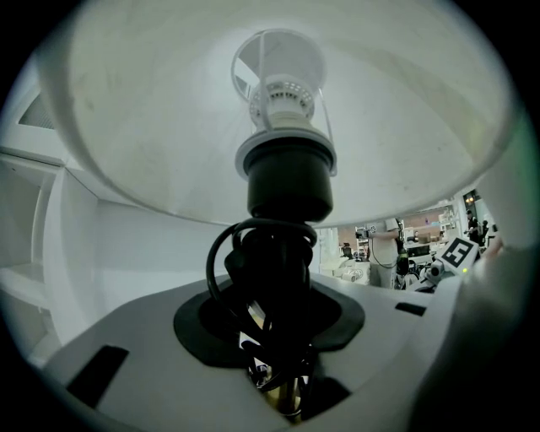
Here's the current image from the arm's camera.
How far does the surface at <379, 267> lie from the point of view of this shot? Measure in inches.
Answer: Its depth is about 47.7 in.
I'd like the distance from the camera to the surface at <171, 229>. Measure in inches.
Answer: Roughly 15.3 in.
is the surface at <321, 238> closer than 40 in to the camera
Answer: Nope
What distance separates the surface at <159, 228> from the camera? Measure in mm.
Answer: The depth is 359 mm.
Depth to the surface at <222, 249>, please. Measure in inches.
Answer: Roughly 20.5 in from the viewpoint.
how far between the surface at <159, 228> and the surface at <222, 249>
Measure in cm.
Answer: My estimate is 26.0 cm.
